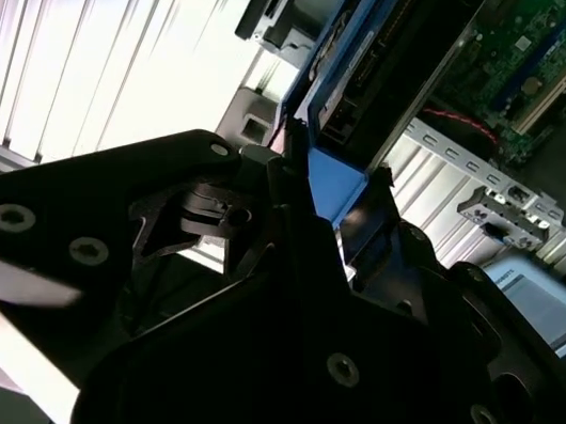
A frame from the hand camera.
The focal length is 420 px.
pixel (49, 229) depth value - 69 mm
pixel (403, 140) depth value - 498 mm
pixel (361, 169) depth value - 132 mm
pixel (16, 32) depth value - 458 mm
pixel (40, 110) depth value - 504 mm
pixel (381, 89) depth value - 126 mm
